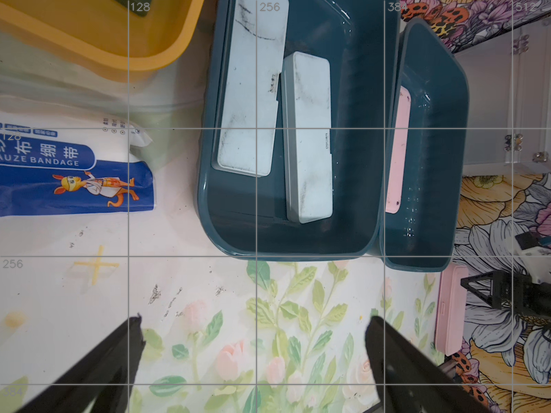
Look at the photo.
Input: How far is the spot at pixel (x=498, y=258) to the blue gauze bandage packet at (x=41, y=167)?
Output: ~88.7 centimeters
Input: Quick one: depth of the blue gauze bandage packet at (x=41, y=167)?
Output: ~14.6 centimeters
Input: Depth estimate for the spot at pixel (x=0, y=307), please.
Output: ~15.8 centimeters
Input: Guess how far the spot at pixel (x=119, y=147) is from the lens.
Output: ~16.8 centimeters
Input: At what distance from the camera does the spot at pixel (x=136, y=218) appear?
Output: ~20.7 centimeters
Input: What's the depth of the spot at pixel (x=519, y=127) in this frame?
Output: ~47.8 centimeters
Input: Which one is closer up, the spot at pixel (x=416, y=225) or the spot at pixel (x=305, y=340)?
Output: the spot at pixel (x=305, y=340)
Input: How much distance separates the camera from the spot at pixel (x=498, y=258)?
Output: ~64.1 centimeters
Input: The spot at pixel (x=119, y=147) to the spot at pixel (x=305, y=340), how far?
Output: ~33.1 centimeters
